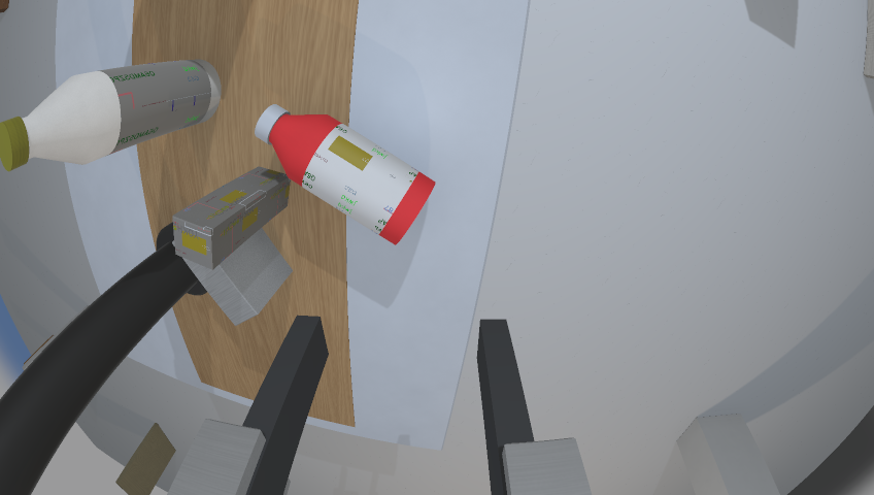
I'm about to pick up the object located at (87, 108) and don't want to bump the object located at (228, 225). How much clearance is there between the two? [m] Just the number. 0.071
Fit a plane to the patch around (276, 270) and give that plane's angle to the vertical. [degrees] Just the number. 0
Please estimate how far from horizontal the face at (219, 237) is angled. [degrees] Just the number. 90
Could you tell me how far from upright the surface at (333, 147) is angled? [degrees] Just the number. 50
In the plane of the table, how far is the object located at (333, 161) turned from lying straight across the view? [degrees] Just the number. 33
